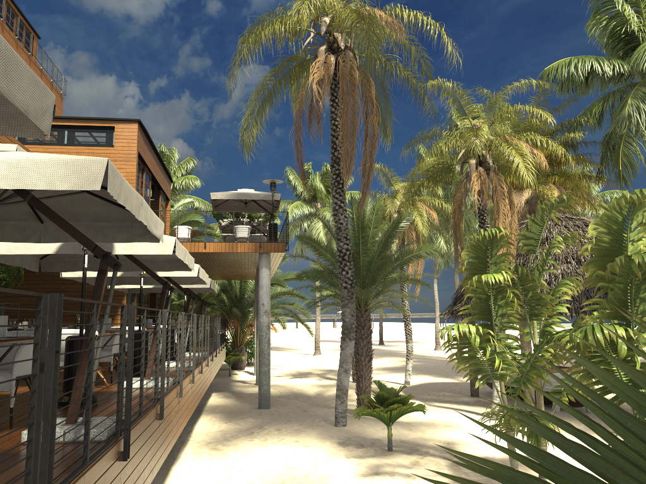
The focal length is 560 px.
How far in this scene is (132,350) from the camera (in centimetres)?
434

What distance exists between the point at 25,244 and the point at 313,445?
7480mm

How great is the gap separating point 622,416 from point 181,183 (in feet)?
134

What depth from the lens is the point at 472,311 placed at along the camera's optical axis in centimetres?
818

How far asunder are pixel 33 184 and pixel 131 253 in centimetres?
337

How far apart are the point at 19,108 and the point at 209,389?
20.6m

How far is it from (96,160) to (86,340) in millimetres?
1659

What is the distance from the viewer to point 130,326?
4.29 meters

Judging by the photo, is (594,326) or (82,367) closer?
(82,367)

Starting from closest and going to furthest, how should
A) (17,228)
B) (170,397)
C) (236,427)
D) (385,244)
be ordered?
1. (17,228)
2. (170,397)
3. (236,427)
4. (385,244)

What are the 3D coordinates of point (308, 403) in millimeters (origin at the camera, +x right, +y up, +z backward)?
(-496, -5753, -18724)

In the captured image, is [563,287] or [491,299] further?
[563,287]

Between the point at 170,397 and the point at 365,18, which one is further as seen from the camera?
the point at 365,18

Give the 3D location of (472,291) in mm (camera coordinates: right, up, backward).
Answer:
(2274, -914, -8489)

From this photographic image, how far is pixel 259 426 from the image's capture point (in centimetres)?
1432

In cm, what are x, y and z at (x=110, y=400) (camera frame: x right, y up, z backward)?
(-236, -188, -622)

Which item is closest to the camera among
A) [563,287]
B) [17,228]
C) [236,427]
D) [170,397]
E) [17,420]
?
[17,420]

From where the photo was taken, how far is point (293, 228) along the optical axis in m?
45.5

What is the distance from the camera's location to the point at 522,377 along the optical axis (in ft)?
28.2

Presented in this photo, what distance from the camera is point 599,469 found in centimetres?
82

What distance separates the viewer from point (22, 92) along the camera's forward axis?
7.08 ft

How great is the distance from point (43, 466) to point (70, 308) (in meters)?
15.2

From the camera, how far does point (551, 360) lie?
26.7 feet
